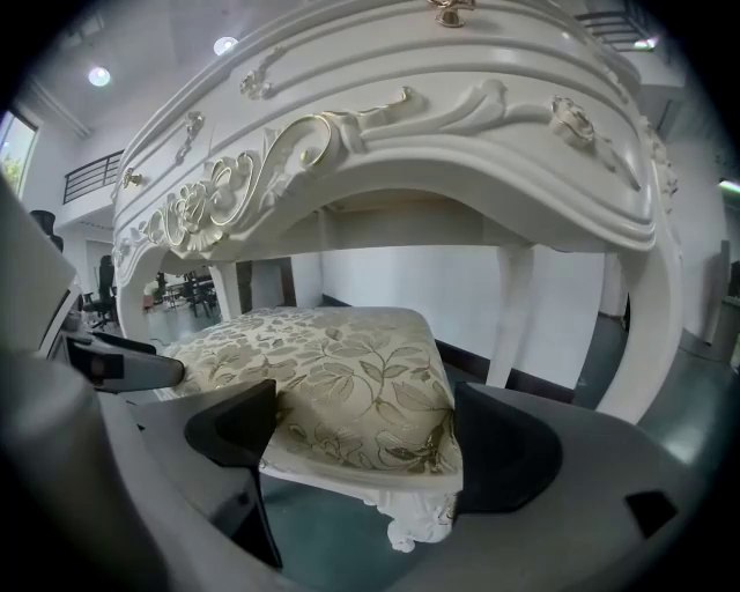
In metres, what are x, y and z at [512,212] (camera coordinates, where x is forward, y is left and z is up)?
(0.072, -0.078, 0.045)

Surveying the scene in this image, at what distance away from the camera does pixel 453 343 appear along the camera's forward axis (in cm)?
75.8

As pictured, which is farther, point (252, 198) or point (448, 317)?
point (448, 317)

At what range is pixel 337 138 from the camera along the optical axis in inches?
2.64

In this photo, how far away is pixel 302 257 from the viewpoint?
5.614 feet

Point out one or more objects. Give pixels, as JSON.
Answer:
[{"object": "cushion", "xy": [335, 370]}]

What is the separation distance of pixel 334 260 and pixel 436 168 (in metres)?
1.73

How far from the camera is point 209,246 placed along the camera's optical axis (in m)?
0.11

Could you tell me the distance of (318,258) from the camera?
6.660 ft

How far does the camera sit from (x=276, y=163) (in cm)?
8.0

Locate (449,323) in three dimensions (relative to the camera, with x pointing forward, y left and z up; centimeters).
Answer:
(77.6, -39.0, -12.9)

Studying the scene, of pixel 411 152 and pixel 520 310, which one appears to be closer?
pixel 411 152

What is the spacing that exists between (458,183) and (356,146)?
0.172 feet

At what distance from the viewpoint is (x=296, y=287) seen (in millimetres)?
1608

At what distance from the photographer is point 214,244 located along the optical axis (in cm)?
10.8

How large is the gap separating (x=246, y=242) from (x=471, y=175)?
143 millimetres

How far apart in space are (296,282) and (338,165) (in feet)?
5.49

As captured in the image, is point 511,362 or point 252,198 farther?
point 511,362
